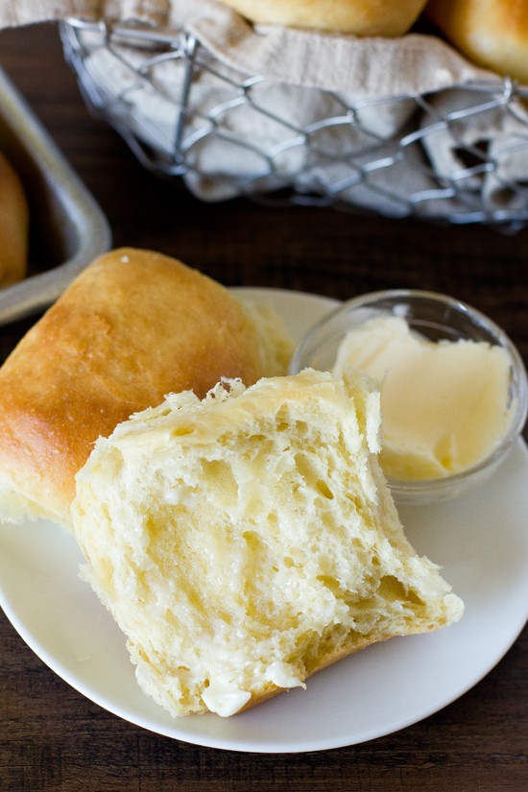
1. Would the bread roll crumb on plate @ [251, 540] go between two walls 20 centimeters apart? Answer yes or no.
Yes
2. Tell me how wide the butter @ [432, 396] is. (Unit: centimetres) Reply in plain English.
The real width of the butter @ [432, 396] is roughly 4.0 centimeters.
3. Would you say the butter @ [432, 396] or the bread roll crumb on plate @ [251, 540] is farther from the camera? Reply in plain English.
Ranking the butter @ [432, 396] and the bread roll crumb on plate @ [251, 540] by depth, the farther comes out as the butter.
